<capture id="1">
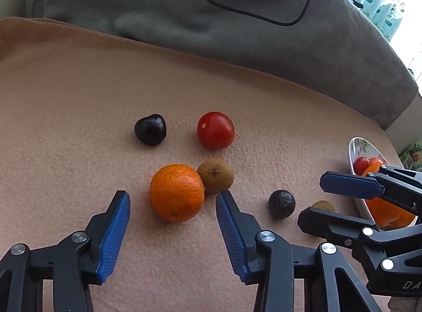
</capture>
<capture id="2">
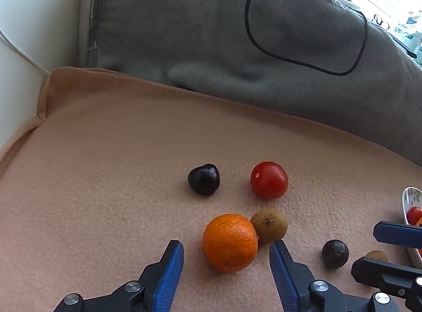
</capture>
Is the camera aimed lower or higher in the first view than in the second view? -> lower
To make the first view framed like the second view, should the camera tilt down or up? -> up
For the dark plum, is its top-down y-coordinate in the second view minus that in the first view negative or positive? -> positive
